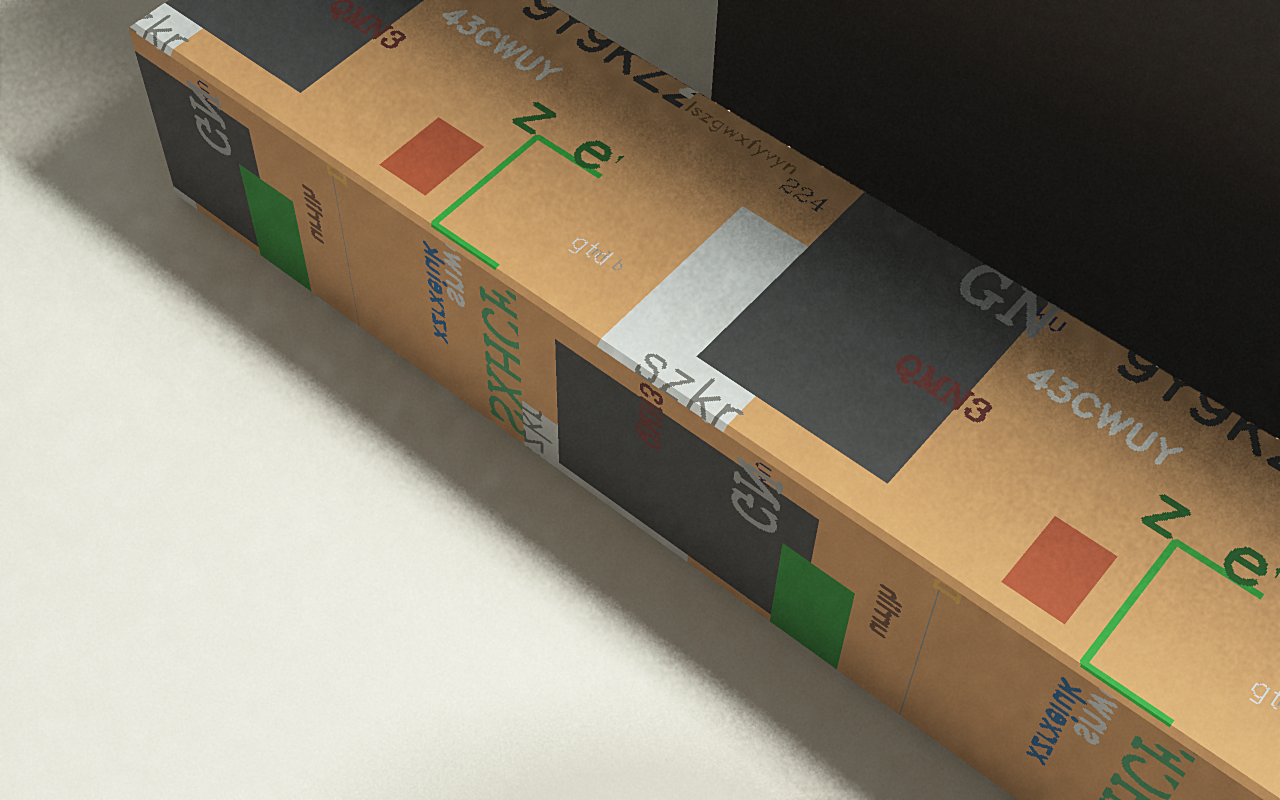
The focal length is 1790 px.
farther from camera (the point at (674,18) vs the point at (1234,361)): point at (674,18)
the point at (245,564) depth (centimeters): 25
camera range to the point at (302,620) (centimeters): 24
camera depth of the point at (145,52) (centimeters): 26
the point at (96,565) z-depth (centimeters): 24
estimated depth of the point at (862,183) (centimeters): 27
